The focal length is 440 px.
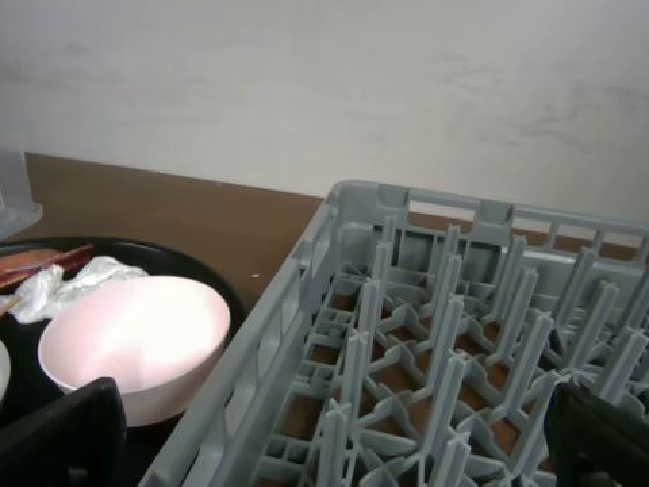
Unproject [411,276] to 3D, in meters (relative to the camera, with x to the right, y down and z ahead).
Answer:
(0.087, 0.033, 0.437)

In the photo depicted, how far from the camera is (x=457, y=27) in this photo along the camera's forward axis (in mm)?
514

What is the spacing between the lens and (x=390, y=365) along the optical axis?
0.34 metres

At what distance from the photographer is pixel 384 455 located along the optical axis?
26.8cm

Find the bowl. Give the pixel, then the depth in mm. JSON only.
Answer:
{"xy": [138, 344], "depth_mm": 340}

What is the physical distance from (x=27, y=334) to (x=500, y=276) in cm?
40.1

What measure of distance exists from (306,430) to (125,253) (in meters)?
0.28

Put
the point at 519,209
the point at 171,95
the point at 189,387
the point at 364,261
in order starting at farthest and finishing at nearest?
the point at 171,95 > the point at 364,261 > the point at 519,209 > the point at 189,387

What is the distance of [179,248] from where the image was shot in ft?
1.63

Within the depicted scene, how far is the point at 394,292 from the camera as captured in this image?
0.42 meters

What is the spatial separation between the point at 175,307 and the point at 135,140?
0.43m

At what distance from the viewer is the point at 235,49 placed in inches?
23.02

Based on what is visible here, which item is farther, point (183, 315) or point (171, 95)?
point (171, 95)

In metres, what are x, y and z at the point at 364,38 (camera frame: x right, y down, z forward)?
(0.050, -0.255, 0.543)

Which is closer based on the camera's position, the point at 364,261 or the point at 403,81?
the point at 364,261

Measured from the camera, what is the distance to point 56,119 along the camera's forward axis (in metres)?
0.70

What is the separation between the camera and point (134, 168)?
703 millimetres

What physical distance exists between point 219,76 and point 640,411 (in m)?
0.59
